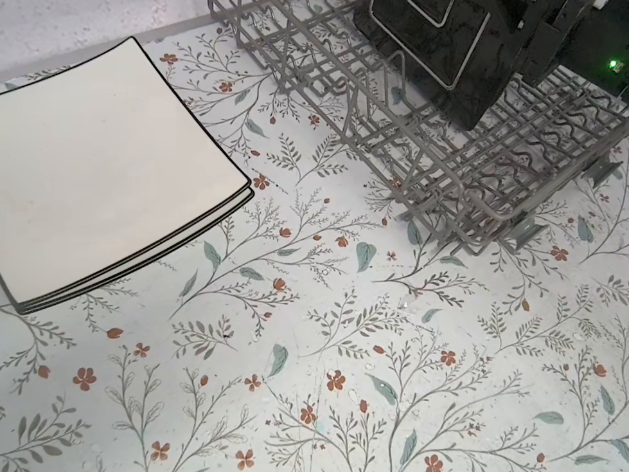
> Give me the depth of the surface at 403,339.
~0.380 m.
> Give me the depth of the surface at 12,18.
~0.472 m.
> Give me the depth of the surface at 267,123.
~0.492 m.
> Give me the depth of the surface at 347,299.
~0.391 m.
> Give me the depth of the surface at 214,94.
~0.501 m.
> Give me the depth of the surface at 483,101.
~0.486 m.
